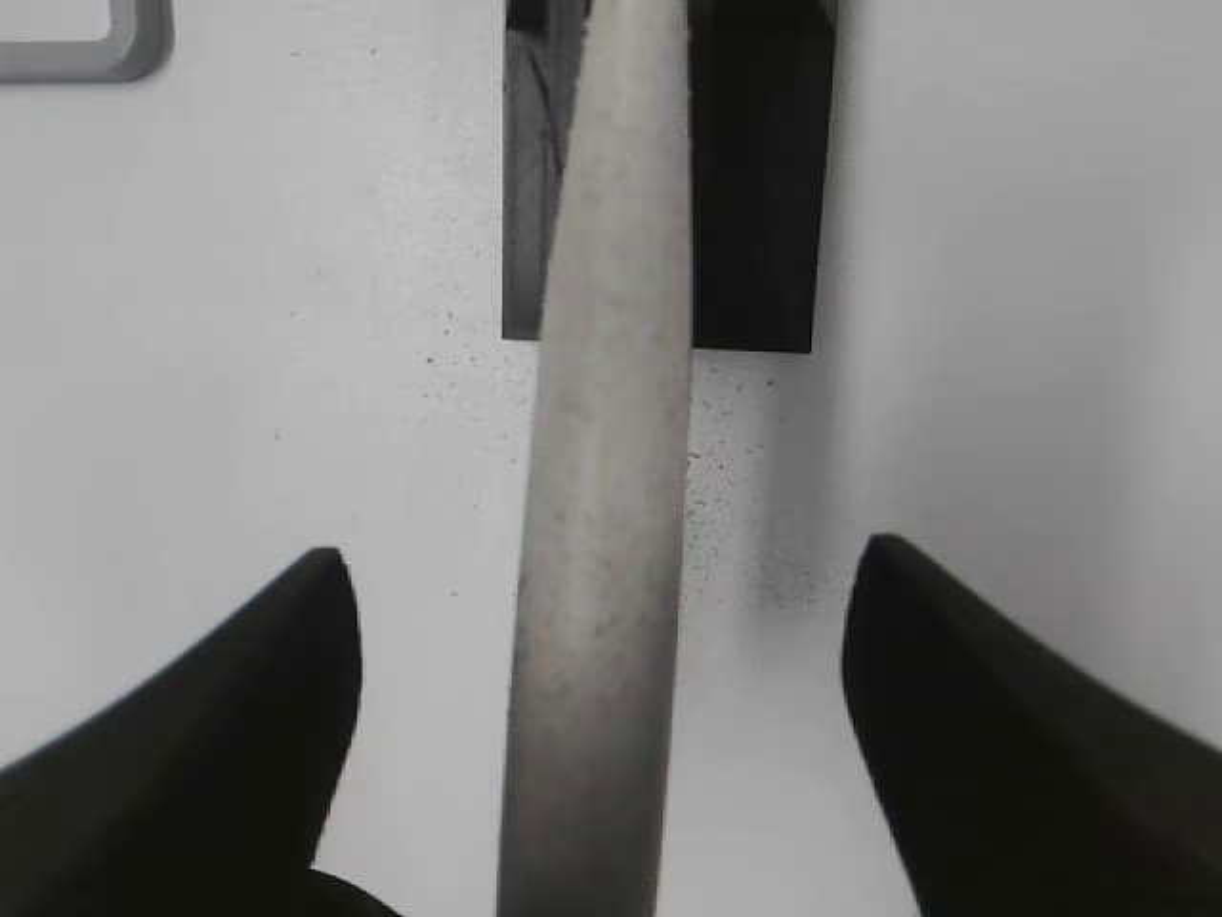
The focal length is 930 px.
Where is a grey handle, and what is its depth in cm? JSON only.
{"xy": [602, 383], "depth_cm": 9.6}
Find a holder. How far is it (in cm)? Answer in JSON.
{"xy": [764, 191], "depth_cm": 22.5}
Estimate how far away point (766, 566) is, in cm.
24.8
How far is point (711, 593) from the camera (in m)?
0.251
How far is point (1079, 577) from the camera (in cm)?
24.1
